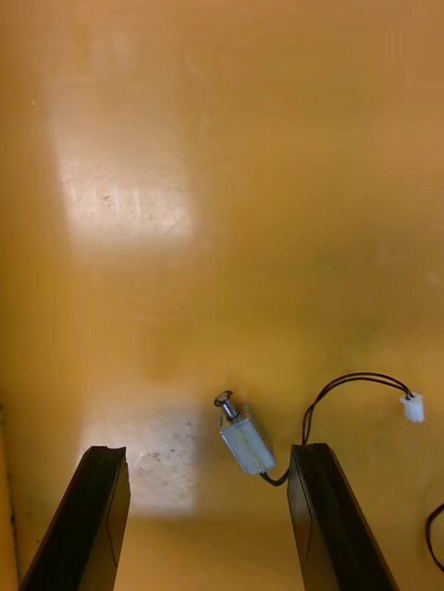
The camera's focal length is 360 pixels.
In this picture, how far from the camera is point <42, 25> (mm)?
Somewhere near 105 millimetres.
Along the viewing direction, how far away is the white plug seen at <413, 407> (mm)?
Close to 118 millimetres.
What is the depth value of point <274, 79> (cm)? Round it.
10 centimetres or so.
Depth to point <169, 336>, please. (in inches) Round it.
Maybe 5 inches.
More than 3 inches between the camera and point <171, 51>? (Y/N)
Y
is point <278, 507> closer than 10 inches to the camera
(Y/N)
Y
